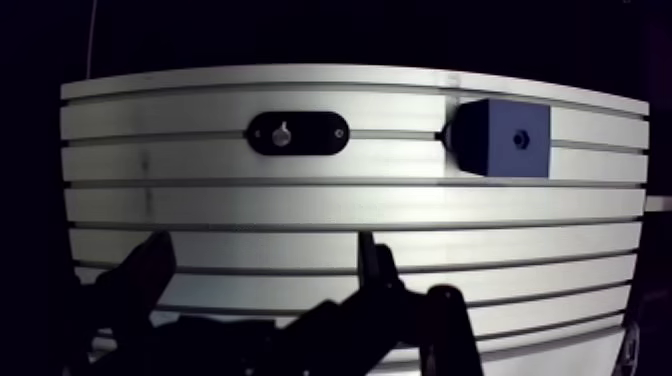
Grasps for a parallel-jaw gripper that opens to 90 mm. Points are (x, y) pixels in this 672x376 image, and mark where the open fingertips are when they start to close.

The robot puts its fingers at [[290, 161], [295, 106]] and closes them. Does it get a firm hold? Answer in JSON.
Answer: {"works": true}

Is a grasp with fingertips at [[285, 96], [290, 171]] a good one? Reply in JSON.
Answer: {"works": true}

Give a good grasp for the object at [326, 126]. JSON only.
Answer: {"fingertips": [[297, 165], [298, 102]]}

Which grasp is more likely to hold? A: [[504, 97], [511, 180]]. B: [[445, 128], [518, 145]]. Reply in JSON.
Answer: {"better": "A", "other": "finger_hits_object"}

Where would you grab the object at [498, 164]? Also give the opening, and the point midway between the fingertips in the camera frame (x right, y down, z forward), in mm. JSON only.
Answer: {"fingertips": [[495, 181], [497, 94]], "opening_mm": 90, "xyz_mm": [170, -62, 365]}

